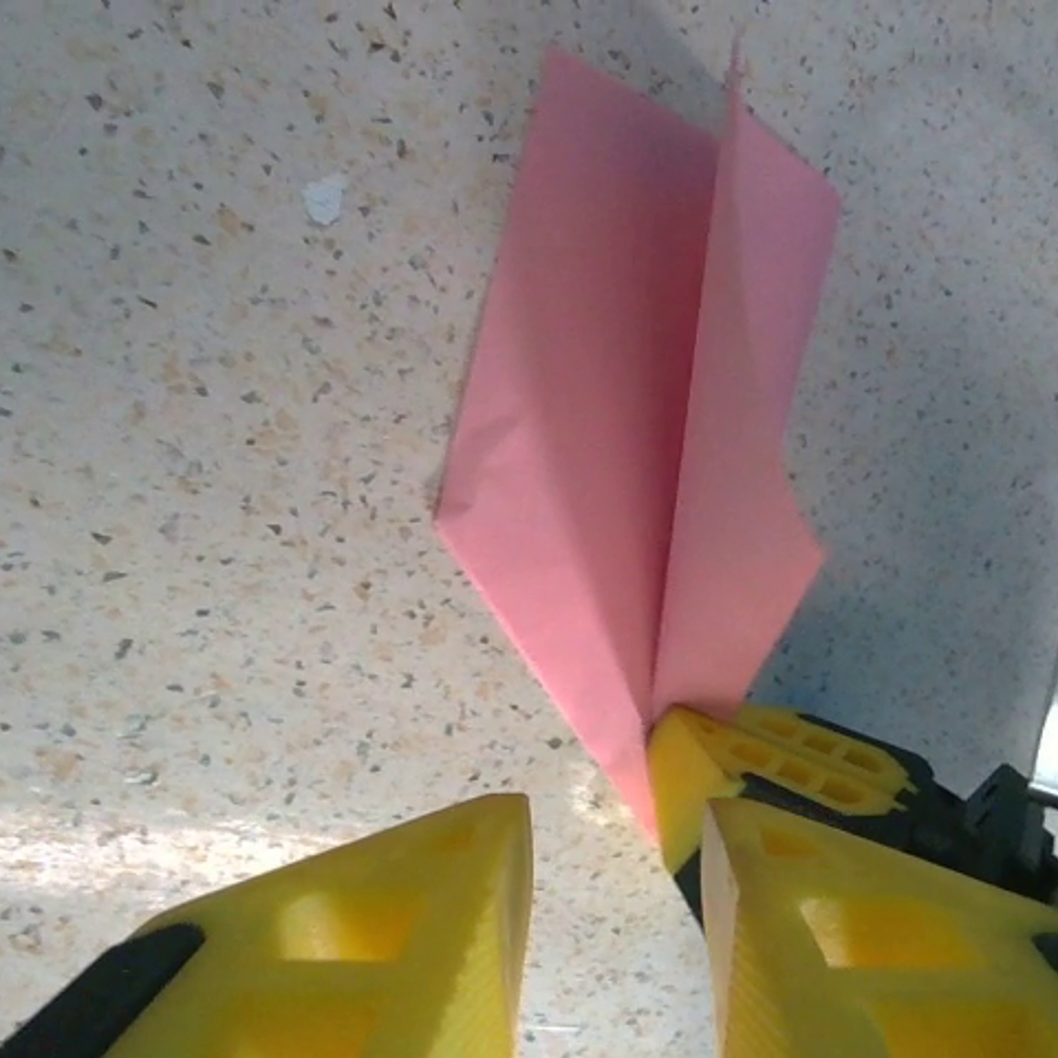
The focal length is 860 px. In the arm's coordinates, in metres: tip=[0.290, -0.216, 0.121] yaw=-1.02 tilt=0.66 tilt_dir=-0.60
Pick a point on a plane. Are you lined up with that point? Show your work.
Plane: at (627, 397)
Spot straight below the gripper: (319, 597)
Error right in the image: about 0.079 m
Error up in the image: about 0.038 m
Image right, in the arm's axes = (cos(yaw), sin(yaw)) = (cos(-1.02), sin(-1.02)) = (0.523, -0.852)
Image up, in the arm's axes = (-sin(yaw), cos(yaw)) = (0.852, 0.523)
Move = error right * image right + error up * image up = 0.079 * (0.523, -0.852) + 0.038 * (0.852, 0.523) = (0.074, -0.047) m
New position = tip + move = (0.290, -0.216) + (0.074, -0.047) = (0.364, -0.263) m
Distance to move = sqrt(0.074^2 + (-0.047)^2) = 0.088 m
Lined up (within 0.02 m)? 0.088 >= 0.02, so no
